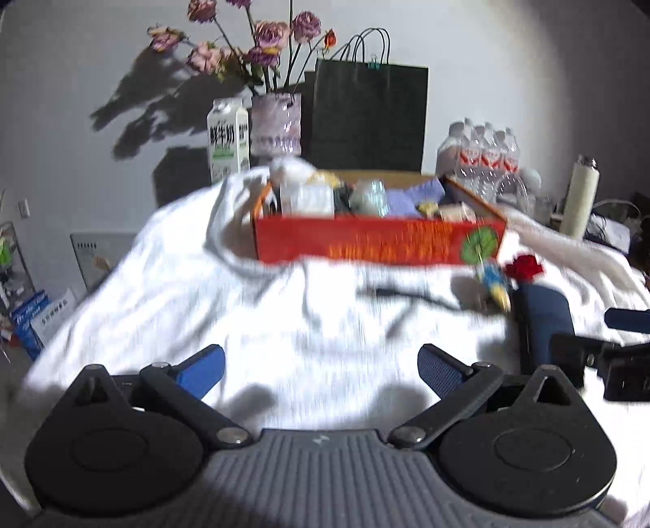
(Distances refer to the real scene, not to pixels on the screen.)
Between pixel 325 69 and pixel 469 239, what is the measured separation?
1.546ft

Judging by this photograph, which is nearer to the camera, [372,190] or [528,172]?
[372,190]

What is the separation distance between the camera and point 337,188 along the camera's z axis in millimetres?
439

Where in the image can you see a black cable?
[410,293]

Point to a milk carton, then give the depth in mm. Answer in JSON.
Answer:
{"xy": [227, 139], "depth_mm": 566}

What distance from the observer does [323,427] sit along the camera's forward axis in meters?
0.19

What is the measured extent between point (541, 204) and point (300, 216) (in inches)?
18.46

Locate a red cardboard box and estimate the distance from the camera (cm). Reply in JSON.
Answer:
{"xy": [378, 239], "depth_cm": 34.1}

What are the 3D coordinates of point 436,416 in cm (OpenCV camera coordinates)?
(2.8, 3.6, 6.6)

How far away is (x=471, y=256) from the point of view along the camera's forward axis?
358 millimetres

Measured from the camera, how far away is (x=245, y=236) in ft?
1.32

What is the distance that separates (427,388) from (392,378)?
0.03 metres

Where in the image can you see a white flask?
(580, 199)

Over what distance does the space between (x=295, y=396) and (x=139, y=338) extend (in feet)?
0.52

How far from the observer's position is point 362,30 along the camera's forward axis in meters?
0.56

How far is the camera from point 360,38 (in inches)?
22.40

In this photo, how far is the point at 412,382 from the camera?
0.713ft

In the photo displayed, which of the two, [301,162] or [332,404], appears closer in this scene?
[332,404]

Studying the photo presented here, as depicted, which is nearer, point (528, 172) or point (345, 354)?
point (345, 354)

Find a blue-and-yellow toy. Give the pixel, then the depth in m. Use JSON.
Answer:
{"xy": [493, 284], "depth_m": 0.283}

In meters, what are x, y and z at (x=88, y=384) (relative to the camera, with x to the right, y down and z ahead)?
(-0.073, 0.035, 0.069)

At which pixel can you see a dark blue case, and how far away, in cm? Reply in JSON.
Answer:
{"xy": [542, 332], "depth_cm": 21.3}

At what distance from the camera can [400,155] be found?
0.61 metres
